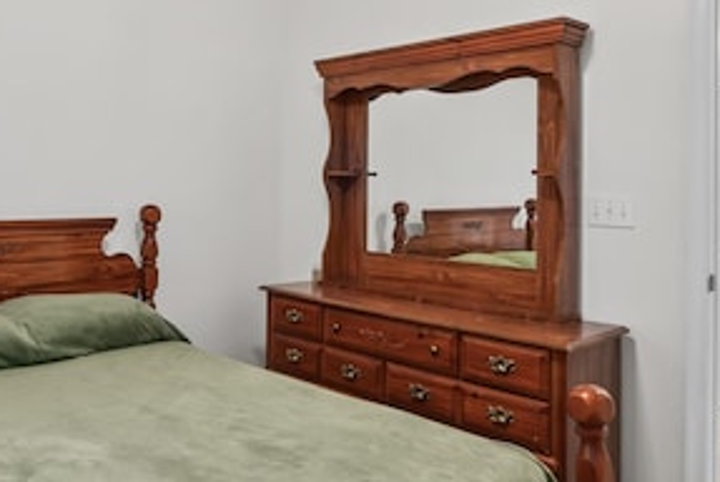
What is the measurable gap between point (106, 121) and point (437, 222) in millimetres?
1545

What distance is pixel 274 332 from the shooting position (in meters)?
3.41

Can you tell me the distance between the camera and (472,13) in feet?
10.5

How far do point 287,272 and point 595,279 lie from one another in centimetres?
166

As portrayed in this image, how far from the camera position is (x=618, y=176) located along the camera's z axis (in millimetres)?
2813

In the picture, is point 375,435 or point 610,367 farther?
point 610,367

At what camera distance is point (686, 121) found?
104 inches

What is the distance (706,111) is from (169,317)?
237cm

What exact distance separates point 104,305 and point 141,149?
34.7 inches

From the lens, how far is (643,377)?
9.15 feet

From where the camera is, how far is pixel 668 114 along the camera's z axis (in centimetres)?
268

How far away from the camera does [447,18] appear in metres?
3.28

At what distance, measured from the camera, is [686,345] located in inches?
105

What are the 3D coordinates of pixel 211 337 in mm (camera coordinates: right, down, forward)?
(-764, 484, 3693)

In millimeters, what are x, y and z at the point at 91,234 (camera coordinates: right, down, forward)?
(-1175, -27, 3074)

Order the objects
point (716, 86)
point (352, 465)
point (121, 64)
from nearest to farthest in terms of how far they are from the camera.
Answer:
1. point (352, 465)
2. point (716, 86)
3. point (121, 64)

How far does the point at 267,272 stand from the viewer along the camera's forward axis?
3.96 meters

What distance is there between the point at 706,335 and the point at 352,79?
1.75 meters

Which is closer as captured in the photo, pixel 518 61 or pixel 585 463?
pixel 585 463

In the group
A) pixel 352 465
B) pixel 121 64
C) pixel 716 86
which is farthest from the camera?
pixel 121 64

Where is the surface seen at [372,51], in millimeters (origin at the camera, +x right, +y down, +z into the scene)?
(41, -886, 3432)

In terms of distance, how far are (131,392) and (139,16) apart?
191 cm

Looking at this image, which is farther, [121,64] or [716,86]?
[121,64]
